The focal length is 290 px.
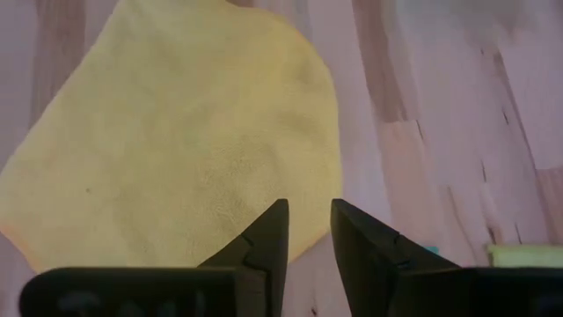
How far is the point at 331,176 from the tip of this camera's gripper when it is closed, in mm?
136

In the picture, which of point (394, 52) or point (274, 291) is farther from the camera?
point (394, 52)

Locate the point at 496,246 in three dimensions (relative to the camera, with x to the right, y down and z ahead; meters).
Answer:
(0.172, 0.068, 0.227)

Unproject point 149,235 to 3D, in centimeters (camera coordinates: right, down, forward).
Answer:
(-10.8, 6.1, 23.2)

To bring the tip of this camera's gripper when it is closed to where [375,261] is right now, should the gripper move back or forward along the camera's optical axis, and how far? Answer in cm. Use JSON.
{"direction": "back", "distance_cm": 4.1}

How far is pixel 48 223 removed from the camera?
23.5 centimetres

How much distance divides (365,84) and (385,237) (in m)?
0.21

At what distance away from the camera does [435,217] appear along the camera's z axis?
23.4 cm

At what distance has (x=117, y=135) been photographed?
0.25 meters

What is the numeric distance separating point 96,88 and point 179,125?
0.290 ft

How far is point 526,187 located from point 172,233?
11.73 inches

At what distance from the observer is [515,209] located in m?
0.23

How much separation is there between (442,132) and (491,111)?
0.165 feet

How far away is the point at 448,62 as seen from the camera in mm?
265

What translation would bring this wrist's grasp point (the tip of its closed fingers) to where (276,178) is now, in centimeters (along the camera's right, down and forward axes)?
(-1.5, -0.4, 13.3)

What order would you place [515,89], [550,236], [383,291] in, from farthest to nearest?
[515,89]
[550,236]
[383,291]

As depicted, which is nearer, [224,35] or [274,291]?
[274,291]

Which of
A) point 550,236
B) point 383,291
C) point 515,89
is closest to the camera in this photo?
point 383,291

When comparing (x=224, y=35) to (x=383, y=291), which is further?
(x=224, y=35)

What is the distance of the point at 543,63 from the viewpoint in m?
0.26

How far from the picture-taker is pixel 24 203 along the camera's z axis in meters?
0.24

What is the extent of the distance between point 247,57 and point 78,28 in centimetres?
17.0

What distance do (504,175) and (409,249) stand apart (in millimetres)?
237

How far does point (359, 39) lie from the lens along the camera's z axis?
10.65 inches

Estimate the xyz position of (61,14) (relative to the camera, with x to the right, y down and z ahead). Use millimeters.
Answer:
(-218, -144, 279)

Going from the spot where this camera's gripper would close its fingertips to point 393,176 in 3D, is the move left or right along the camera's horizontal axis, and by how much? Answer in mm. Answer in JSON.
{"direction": "right", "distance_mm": 84}

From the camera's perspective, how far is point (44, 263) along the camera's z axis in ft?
0.75
